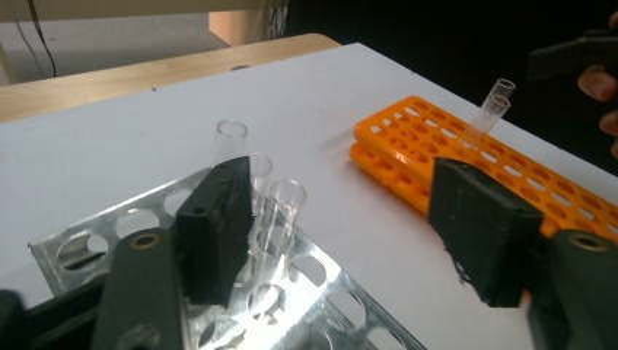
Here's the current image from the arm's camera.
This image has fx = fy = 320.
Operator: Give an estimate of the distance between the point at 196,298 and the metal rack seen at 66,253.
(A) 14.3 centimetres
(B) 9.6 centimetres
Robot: (B) 9.6 centimetres
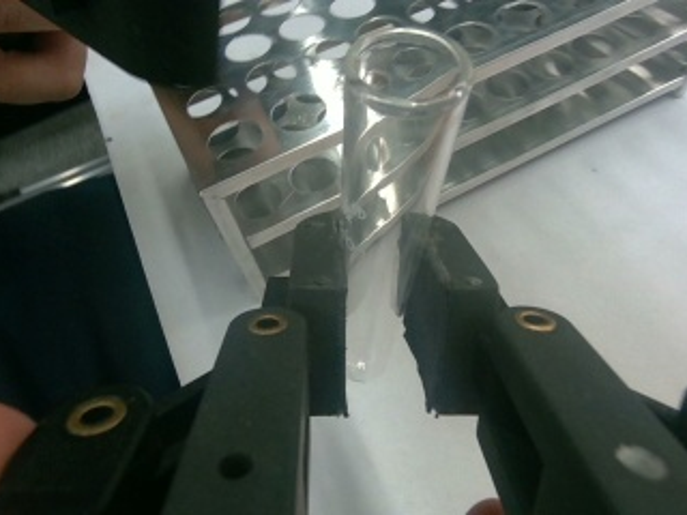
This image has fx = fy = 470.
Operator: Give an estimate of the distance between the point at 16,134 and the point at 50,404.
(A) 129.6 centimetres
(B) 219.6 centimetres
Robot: (A) 129.6 centimetres
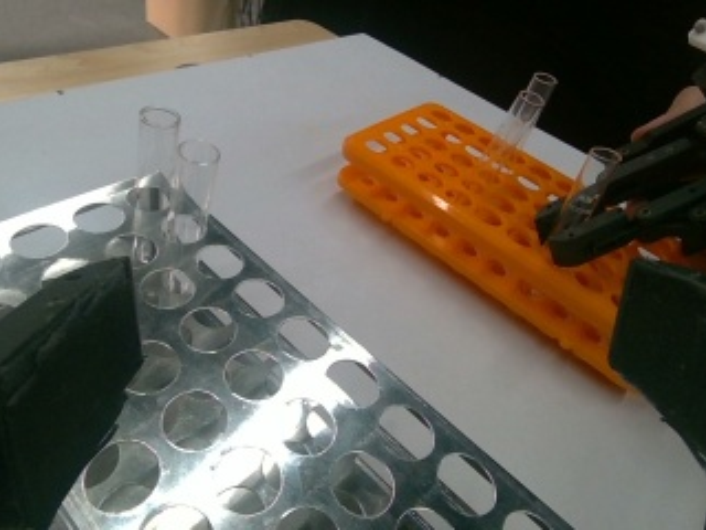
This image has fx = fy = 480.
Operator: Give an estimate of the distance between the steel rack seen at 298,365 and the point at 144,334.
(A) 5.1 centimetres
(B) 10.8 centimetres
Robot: (A) 5.1 centimetres
